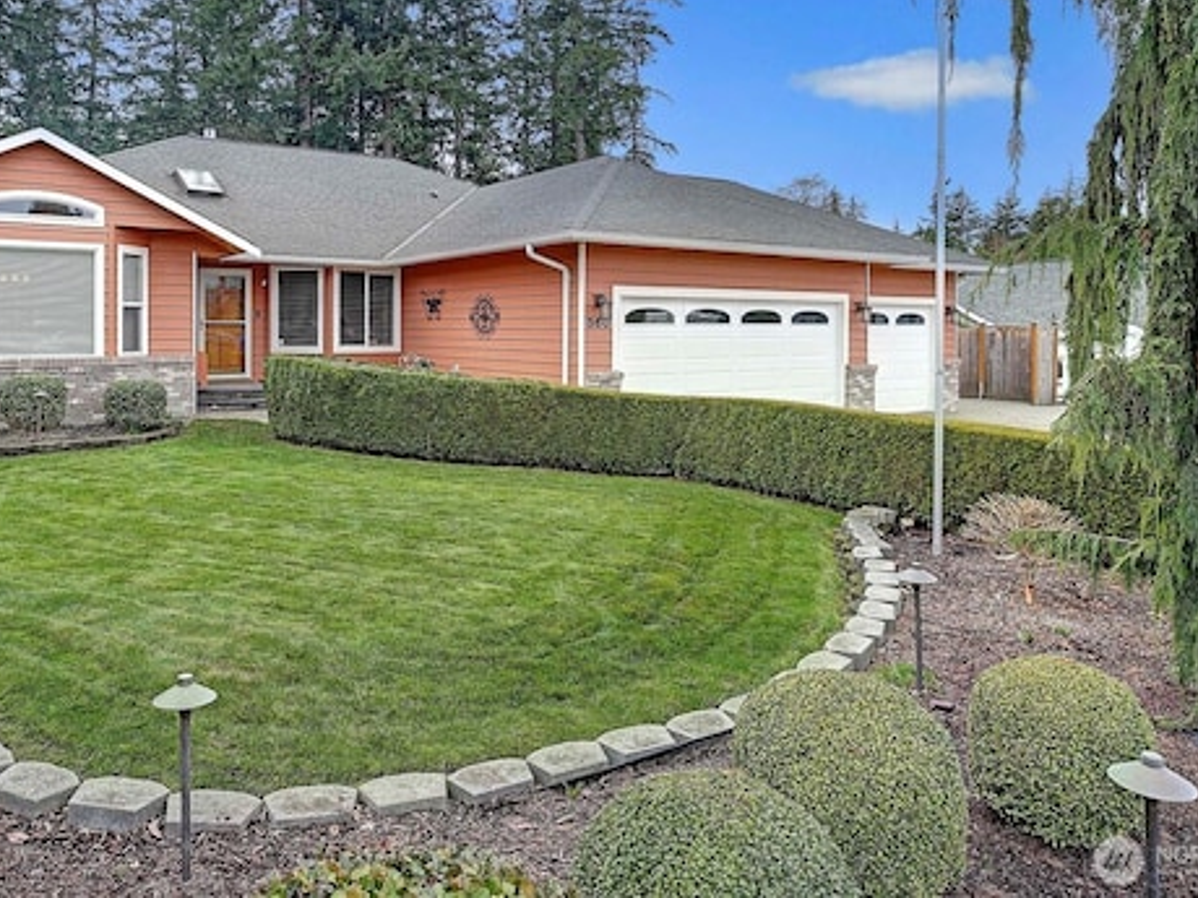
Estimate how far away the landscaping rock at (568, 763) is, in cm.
328.4
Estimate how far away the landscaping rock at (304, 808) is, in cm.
298.2
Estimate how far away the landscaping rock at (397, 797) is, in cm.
306.2
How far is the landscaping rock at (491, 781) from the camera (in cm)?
315.3
